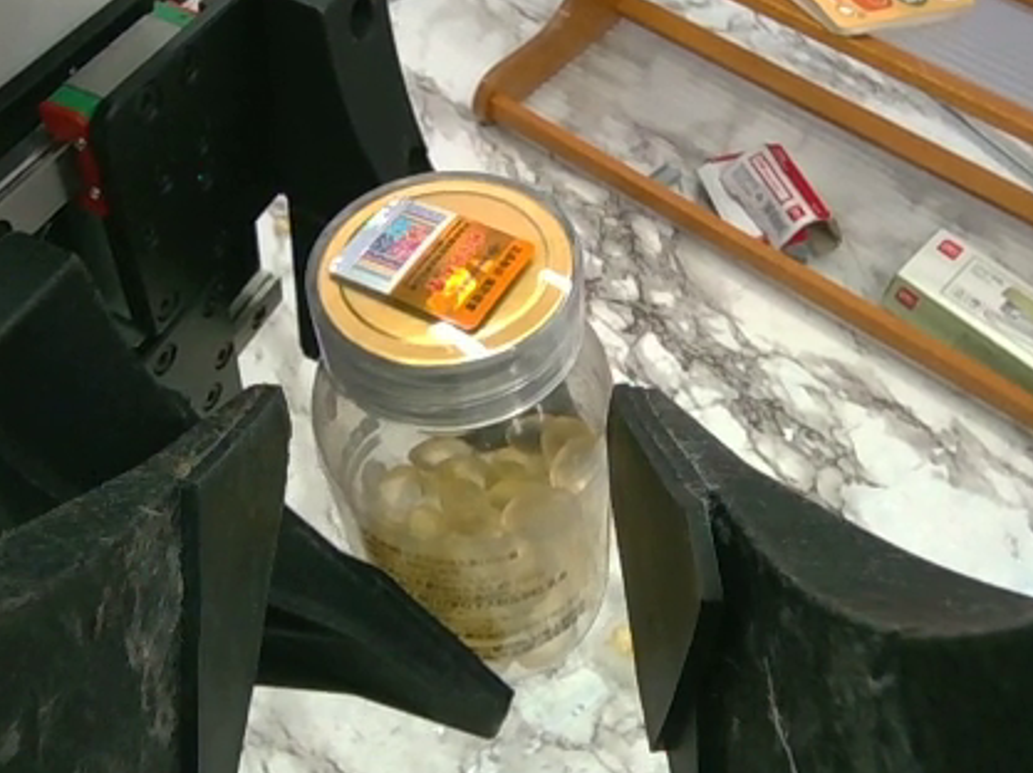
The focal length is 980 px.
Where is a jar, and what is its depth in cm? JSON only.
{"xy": [462, 442], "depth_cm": 13.8}
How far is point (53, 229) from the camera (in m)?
0.148
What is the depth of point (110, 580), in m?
0.078
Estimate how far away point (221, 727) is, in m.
0.111
